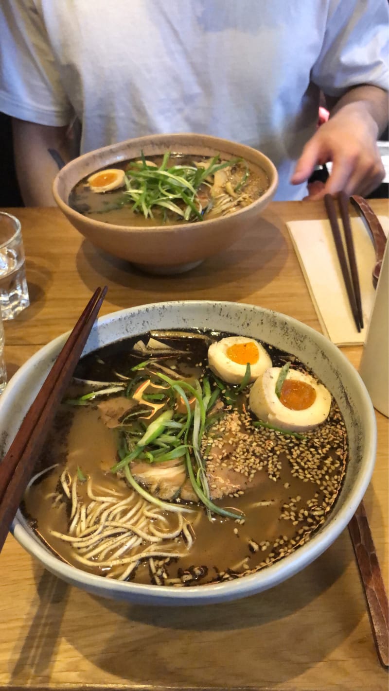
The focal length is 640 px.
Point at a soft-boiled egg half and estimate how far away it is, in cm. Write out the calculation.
Pixel: (291, 401)
Endpoints: (250, 392), (329, 407)
Apparent size = sqrt((329 - 250)**2 + (407 - 392)**2) = 80 px
Actual size ~ 5.0 cm
Depth = focal length * actual size / apparent size = 640 * 5.0 / 80 = 40.0 cm
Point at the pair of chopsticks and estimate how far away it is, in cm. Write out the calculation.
Pixel: (342, 257)
Endpoints: (329, 195), (360, 330)
Apparent size = sqrt((360 - 329)**2 + (330 - 195)**2) = 139 px
Actual size ~ 11.7 cm
Depth = focal length * actual size / apparent size = 640 * 11.7 / 139 = 53.9 cm
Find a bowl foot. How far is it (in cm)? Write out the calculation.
Pixel: (167, 268)
Endpoints: (132, 265), (203, 260)
Apparent size = sqrt((203 - 132)**2 + (265 - 260)**2) = 71 px
Actual size ~ 5.9 cm
Depth = focal length * actual size / apparent size = 640 * 5.9 / 71 = 53.2 cm
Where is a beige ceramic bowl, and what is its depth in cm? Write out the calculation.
Pixel: (164, 237)
Endpoints: (61, 206), (268, 202)
Apparent size = sqrt((268 - 61)**2 + (206 - 202)**2) = 207 px
Actual size ~ 16.3 cm
Depth = focal length * actual size / apparent size = 640 * 16.3 / 207 = 50.4 cm
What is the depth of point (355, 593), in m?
0.35
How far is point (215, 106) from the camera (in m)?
0.69
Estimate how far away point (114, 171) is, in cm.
57.9
